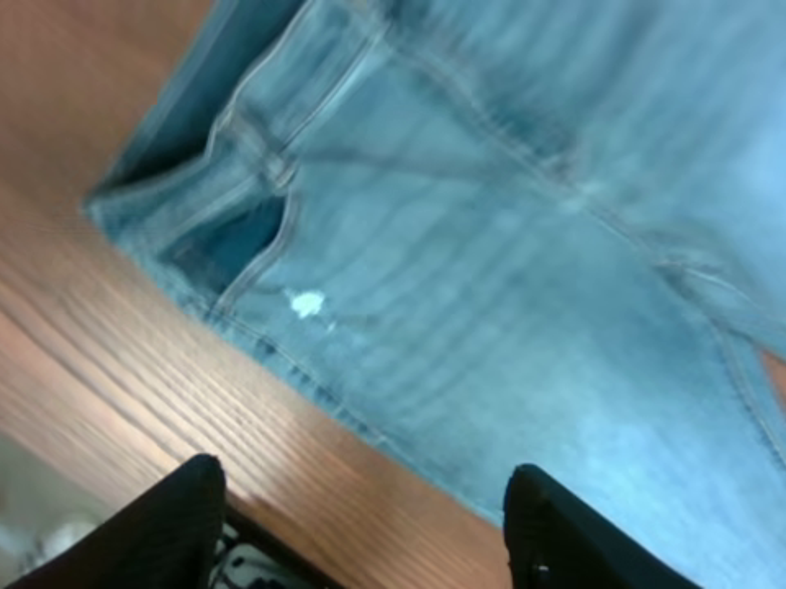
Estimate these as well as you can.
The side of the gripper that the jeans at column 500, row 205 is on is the right.
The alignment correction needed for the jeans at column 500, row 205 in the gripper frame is 8.5 cm right and 2.6 cm down.
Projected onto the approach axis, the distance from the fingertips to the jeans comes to 26.2 cm.
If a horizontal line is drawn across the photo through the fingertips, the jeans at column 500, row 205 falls above it.
